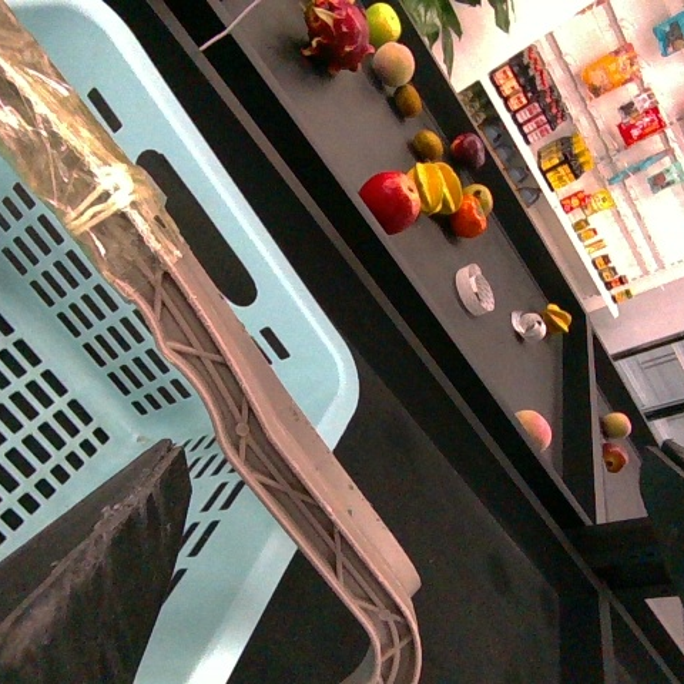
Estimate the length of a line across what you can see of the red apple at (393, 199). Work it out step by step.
Real size ≈ 9.7 cm
Edges: (376, 174), (411, 224)
Size in pixels = √((411 − 376)² + (224 − 174)²) = 61 px
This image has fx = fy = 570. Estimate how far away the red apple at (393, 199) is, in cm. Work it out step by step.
Depth = focal length × real size / size in pixels = 570 × 9.7 / 61 = 90.6 cm
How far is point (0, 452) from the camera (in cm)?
36.0
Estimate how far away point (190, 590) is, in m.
0.246
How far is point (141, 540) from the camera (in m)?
0.083
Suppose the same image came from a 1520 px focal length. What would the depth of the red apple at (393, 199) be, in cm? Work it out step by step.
Depth = focal length × real size / size in pixels = 1520 × 9.7 / 61 = 241.7 cm
